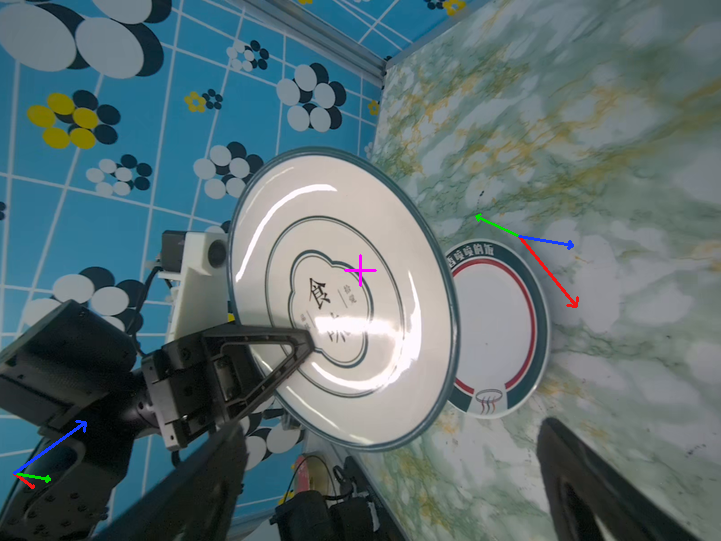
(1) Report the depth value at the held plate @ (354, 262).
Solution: 17.6 cm
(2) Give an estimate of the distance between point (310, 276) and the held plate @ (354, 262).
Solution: 4.1 cm
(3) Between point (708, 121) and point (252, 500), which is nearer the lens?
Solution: point (708, 121)
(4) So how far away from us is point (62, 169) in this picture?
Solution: 48.3 cm
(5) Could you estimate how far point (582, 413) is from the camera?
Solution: 24.7 cm
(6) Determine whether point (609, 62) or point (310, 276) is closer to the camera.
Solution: point (310, 276)
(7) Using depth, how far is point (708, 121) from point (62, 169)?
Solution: 75.2 cm
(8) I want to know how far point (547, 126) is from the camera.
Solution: 30.2 cm
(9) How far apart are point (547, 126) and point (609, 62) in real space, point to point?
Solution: 6.6 cm
